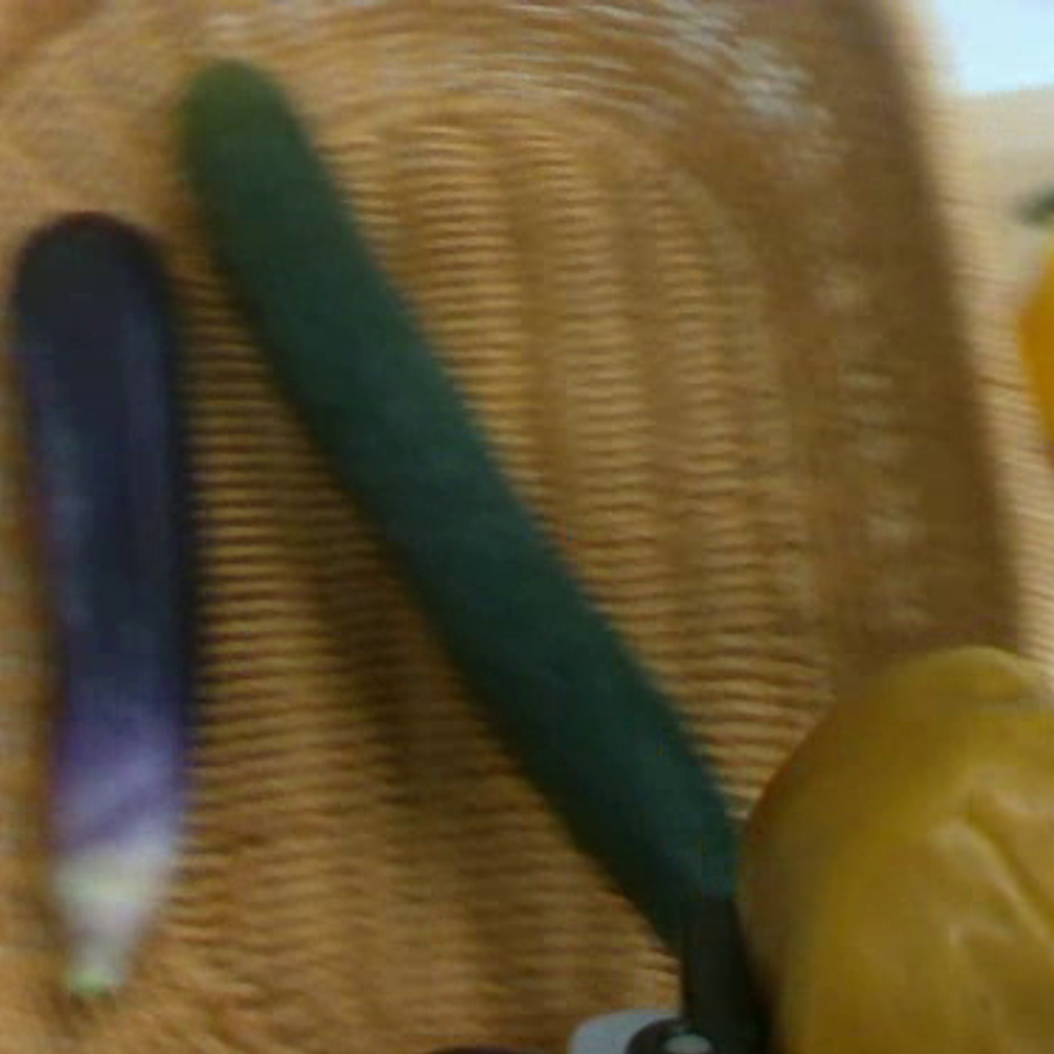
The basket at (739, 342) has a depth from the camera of 43.5 cm.
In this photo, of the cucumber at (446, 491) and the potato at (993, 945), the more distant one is the cucumber.
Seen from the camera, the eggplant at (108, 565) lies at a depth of 40.8 cm.
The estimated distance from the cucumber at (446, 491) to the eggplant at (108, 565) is 9.0 cm.
